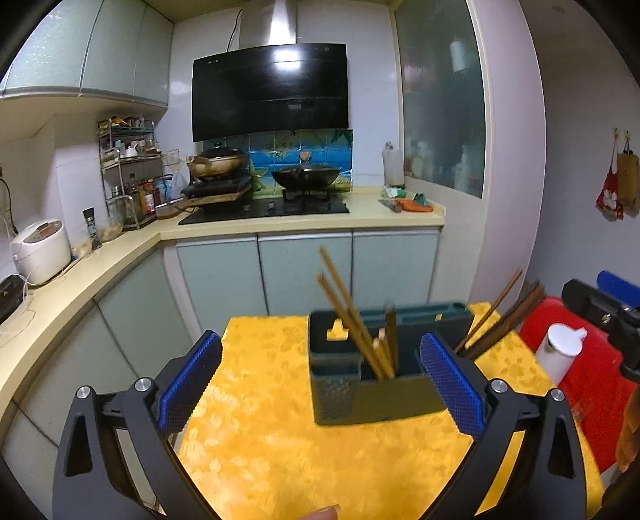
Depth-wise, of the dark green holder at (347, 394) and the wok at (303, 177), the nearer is the dark green holder.
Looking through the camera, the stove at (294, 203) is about 113.0 centimeters away.
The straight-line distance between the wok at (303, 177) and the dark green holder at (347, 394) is 86.6 centimeters.
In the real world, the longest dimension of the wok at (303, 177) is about 28.1 centimeters.
